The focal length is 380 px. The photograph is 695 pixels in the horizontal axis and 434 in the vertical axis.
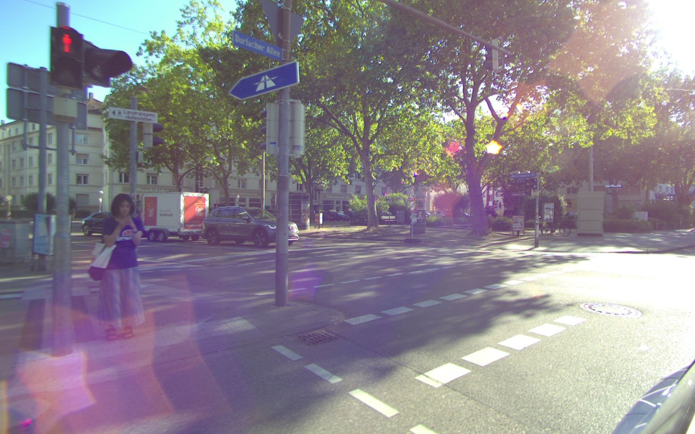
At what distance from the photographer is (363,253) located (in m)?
12.8

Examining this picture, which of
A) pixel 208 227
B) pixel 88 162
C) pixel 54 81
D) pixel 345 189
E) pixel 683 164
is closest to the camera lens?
pixel 54 81

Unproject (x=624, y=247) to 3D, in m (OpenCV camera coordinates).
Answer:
(11.69, 1.23, 15.95)

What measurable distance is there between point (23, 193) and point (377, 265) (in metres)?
77.5

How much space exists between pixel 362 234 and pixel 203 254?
12.4 metres

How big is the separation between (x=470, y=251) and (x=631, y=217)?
2341cm

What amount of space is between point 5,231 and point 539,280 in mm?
12366

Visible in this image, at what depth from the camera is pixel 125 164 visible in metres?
38.8

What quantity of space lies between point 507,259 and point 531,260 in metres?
0.64

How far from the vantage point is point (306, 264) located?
10.4 metres

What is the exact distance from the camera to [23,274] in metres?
8.02

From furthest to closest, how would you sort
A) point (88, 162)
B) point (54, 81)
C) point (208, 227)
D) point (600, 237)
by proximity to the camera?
point (88, 162) → point (600, 237) → point (208, 227) → point (54, 81)

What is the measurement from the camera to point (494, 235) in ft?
73.2

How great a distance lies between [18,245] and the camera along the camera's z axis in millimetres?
9056

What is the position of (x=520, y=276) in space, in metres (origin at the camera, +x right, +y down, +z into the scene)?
(3.80, 1.26, 8.32)

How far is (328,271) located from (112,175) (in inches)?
2155

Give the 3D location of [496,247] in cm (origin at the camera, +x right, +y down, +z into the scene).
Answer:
(647, 128, 1648)

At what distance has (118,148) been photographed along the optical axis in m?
40.3

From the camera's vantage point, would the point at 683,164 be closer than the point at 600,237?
No

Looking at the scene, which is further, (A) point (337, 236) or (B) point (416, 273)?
(A) point (337, 236)

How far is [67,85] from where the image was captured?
3700mm

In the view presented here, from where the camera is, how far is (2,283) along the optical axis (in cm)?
702

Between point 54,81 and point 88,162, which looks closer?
point 54,81
